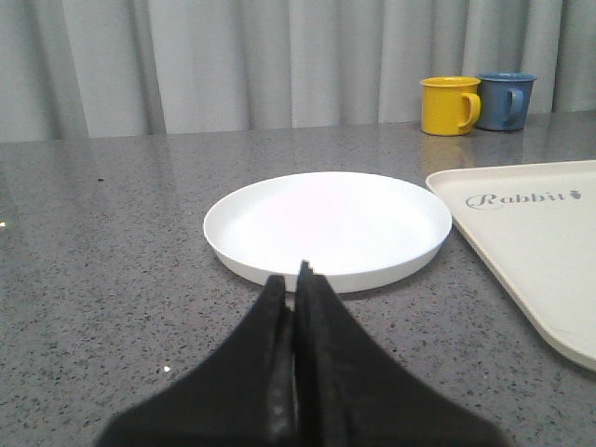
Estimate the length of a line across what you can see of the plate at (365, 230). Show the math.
Physical size ≈ 17.2 cm
Edges: (204, 232), (448, 232)
Size in the image = 448 - 204 = 244 px
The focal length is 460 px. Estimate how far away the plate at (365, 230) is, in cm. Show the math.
Depth = focal length · physical size / size in the image = 460 · 17.2 / 244 = 32.4 cm
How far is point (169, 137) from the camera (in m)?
0.70
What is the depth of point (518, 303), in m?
0.25
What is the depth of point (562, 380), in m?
0.21
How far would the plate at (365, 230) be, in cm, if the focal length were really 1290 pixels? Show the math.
Depth = focal length · physical size / size in the image = 1290 · 17.2 / 244 = 90.9 cm
